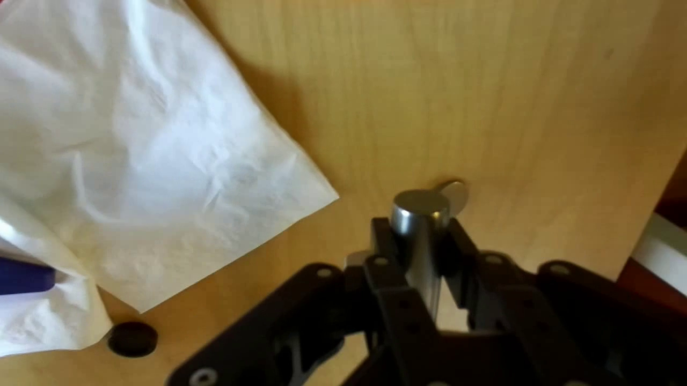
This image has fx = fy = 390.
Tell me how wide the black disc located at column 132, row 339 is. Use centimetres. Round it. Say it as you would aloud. three centimetres
